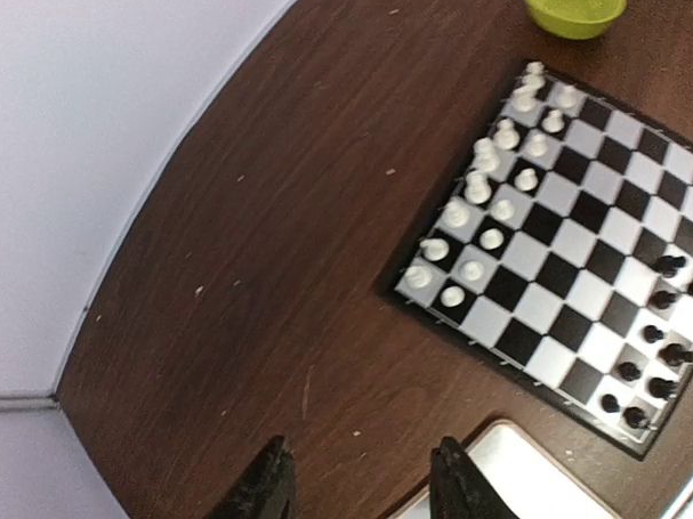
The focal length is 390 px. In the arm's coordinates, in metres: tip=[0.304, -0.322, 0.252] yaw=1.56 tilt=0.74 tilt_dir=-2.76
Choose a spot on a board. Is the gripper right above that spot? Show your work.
Board: pixel (557, 310)
Where the gripper would land: (452, 382)
Gap right in the picture ≈ 0.091 m
Gap up in the picture ≈ 0.055 m
Picture right, in the arm's axes = (cos(yaw), sin(yaw)) = (cos(1.56), sin(1.56)) = (0.011, 1.000)
Picture up, in the arm's axes = (-sin(yaw), cos(yaw)) = (-1.000, 0.011)
Move = gap right · picture right + gap up · picture up = 0.091 · (0.011, 1.000) + 0.055 · (-1.000, 0.011) = (-0.054, 0.092) m
Goal = tip + move = (0.304, -0.322) + (-0.054, 0.092) = (0.250, -0.230) m
Length of the move = √((-0.054)² + 0.092²) = 0.107 m
Lined up (within 0.02 m)? 0.107 ≥ 0.02, so no
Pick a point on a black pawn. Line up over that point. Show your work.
Black pawn: pixel (661, 388)
Where the gripper would land: (452, 382)
Gap right in the picture ≈ 0.180 m
Gap up in the picture ≈ -0.016 m
Picture right, in the arm's axes = (cos(yaw), sin(yaw)) = (cos(1.56), sin(1.56)) = (0.011, 1.000)
Picture up, in the arm's axes = (-sin(yaw), cos(yaw)) = (-1.000, 0.011)
Move = gap right · picture right + gap up · picture up = 0.180 · (0.011, 1.000) + (-0.016) · (-1.000, 0.011) = (0.018, 0.180) m
Goal = tip + move = (0.304, -0.322) + (0.018, 0.180) = (0.322, -0.142) m
Length of the move = √(0.018² + 0.180²) = 0.181 m
Lined up before moving (within 0.02 m)? 0.181 ≥ 0.02, so no
